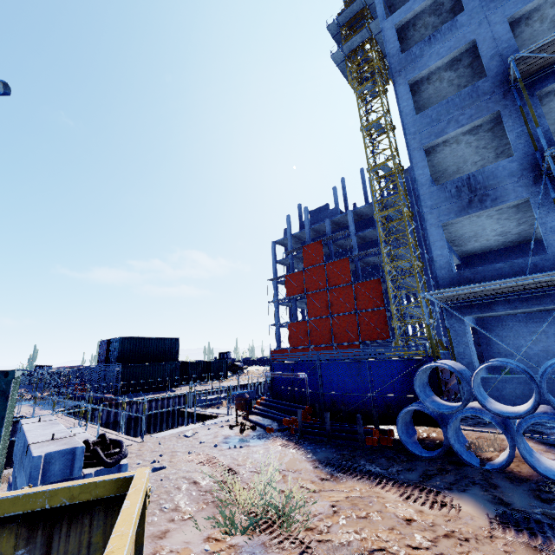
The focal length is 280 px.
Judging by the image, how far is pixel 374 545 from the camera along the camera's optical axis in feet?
13.0

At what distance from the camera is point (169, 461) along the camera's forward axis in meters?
7.60

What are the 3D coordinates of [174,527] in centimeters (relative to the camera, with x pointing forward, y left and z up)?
(471, 174, -424)

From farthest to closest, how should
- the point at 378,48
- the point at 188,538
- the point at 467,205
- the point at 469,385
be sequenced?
the point at 378,48 → the point at 467,205 → the point at 469,385 → the point at 188,538

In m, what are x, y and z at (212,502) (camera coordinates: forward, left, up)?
(5.46, 1.29, -4.43)

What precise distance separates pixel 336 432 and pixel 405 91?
16.0 m

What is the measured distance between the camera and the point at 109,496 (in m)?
2.35

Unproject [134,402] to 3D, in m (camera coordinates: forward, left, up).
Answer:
(21.28, 10.94, -9.61)

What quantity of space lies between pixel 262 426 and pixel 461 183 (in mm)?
12706

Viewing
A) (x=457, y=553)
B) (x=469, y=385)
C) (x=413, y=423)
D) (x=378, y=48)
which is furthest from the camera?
(x=378, y=48)

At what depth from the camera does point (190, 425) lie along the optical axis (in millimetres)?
11742

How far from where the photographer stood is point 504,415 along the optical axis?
6066 millimetres

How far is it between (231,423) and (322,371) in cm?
446

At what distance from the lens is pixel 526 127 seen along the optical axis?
10.4m

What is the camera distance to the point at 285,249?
55750 mm

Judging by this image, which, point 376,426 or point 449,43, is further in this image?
point 449,43

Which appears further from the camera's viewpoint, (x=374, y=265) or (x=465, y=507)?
(x=374, y=265)

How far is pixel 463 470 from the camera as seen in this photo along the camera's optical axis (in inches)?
241

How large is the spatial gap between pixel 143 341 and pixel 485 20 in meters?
32.6

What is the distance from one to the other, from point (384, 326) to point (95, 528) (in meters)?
35.6

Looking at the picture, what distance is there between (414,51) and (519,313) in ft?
49.3

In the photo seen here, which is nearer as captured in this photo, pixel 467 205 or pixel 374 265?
pixel 467 205

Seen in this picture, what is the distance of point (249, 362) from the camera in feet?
158
